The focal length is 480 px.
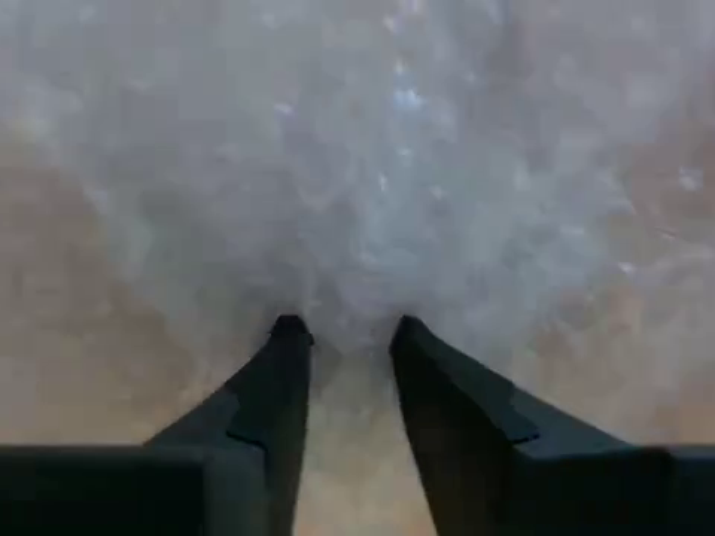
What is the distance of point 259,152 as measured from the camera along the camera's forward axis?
89 millimetres

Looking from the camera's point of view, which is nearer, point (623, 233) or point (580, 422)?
point (580, 422)

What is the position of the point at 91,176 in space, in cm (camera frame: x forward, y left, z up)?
(8.7, 5.0, 1.7)

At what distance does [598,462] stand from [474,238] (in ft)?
0.19

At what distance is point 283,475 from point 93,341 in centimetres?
5.3

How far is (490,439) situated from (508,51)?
6.8 cm

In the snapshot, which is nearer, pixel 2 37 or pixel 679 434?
pixel 2 37

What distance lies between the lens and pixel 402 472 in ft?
0.36

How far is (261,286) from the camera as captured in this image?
0.315 ft

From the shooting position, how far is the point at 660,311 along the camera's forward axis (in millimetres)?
106

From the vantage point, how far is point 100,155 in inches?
3.40

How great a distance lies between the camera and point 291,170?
3.59 inches

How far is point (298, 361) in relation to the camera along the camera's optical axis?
8.5cm

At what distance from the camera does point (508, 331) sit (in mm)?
104

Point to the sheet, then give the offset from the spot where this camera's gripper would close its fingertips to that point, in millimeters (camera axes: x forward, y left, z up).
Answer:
(352, 179), offset (-17, 3, 36)

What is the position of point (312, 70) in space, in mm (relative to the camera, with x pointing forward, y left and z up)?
(87, 8, 36)
